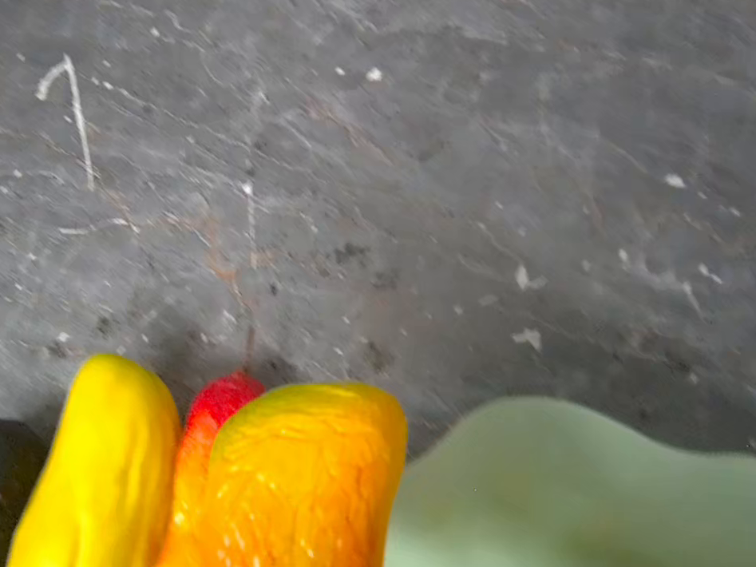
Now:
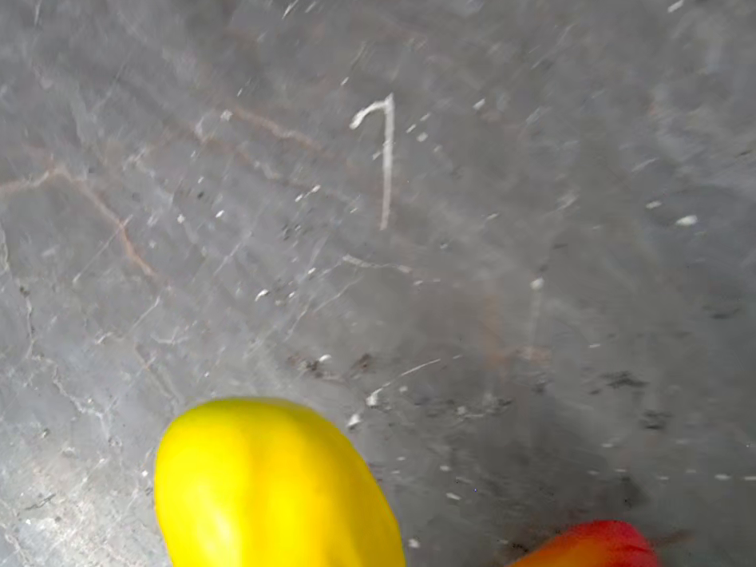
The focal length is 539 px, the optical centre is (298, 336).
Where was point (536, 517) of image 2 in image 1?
hidden
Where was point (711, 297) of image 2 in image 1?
[414, 141]
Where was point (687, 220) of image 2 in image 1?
[375, 73]
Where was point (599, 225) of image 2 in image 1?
[294, 110]
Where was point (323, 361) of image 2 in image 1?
[63, 340]
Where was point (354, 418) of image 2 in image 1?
hidden
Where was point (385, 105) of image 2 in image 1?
[65, 66]
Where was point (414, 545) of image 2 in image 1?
hidden
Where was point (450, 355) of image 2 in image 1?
[182, 289]
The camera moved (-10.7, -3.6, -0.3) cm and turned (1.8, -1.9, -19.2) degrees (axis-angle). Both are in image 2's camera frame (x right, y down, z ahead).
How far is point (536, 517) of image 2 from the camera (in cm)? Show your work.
Match in image 1: hidden, so can't triangulate
Depth ≈ 23.2 cm
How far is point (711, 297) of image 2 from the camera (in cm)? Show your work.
Match in image 1: (414, 141)
Lens distortion: small, but non-square pixels can throw off triangulation
Depth ≈ 24.8 cm
